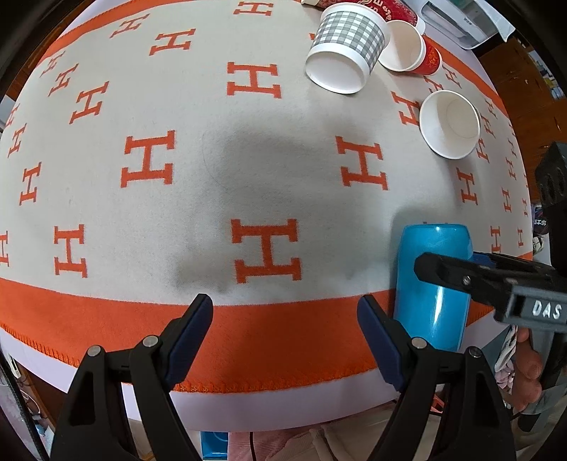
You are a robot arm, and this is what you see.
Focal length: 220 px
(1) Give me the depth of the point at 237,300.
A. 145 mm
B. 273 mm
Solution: A. 145 mm
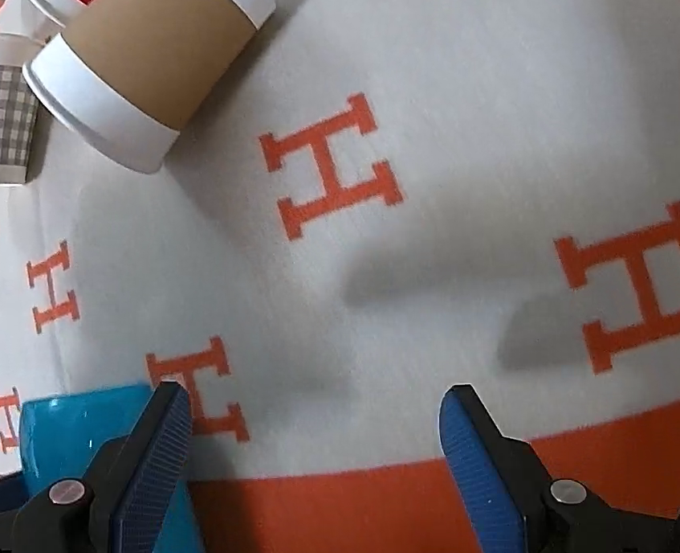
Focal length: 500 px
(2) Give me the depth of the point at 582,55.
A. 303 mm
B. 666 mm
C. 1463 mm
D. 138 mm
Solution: D. 138 mm
